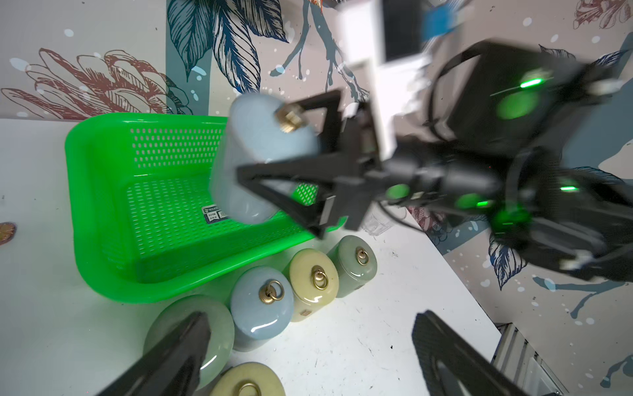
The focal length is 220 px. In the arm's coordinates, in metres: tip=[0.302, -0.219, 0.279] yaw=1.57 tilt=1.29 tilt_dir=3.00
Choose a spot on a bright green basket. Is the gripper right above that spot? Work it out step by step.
Bright green basket: at (150, 249)
Spot straight below the gripper: (228, 381)
Gap right in the image ≈ -0.133 m
Gap up in the image ≈ 0.145 m
Image right, in the arm's axes = (cos(yaw), sin(yaw)) = (cos(1.57), sin(1.57)) = (0.001, 1.000)
Image up, in the arm's axes = (-sin(yaw), cos(yaw)) = (-1.000, 0.001)
Move = gap right × image right + gap up × image up = -0.133 × (0.001, 1.000) + 0.145 × (-1.000, 0.001) = (-0.145, -0.133) m
New position = tip + move = (0.302, -0.219) + (-0.145, -0.133) = (0.157, -0.352) m
Distance to move = √((-0.145)² + (-0.133)²) = 0.197 m
Lined up (within 0.02 m)? 0.197 ≥ 0.02, so no
